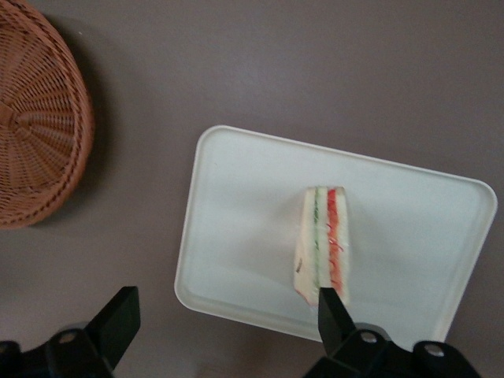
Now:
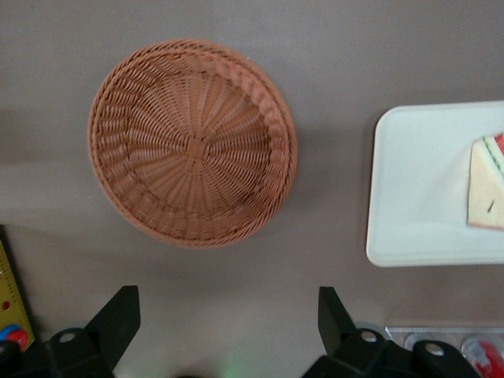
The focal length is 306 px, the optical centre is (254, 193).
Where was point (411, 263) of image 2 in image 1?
[225, 315]
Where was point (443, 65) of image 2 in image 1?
[279, 93]
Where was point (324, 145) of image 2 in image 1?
[145, 148]
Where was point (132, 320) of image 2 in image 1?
on the gripper
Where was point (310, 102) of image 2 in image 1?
[135, 97]
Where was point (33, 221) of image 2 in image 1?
out of view
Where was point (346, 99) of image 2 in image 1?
[173, 103]
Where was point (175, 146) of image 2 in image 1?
out of view
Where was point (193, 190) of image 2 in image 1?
out of view
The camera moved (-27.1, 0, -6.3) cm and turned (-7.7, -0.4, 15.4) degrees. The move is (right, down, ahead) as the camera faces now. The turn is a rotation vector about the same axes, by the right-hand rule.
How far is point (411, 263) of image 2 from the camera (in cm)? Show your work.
Match in image 1: (225, 315)
Lens distortion: small
Corrected for the turn = (225, 315) rotated by (7.7, 0.4, -15.4) degrees = (255, 273)
Disparity in x = 255 - 411 = -156 px
Pixels from centre = 255 - 254 = 1 px
Depth = (focal length * move right - pixels from centre * move ahead) / disparity = (306 * (-27.1) - 1 * (-6.3)) / (-156) = (-8292.6 - (-6.3)) / (-156) = -8286.3 / (-156) = 53.1 cm
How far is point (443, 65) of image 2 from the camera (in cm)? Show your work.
Match in image 1: (279, 93)
Lens distortion: small
Corrected for the turn = (279, 93) rotated by (7.7, 0.4, -15.4) degrees = (248, 42)
Disparity in x = 248 - 443 = -195 px
Pixels from centre = 248 - 254 = -6 px
Depth = (focal length * move right - pixels from centre * move ahead) / disparity = (306 * (-27.1) - (-6) * (-6.3)) / (-195) = (-8292.6 - 37.8) / (-195) = -8330.4 / (-195) = 42.7 cm
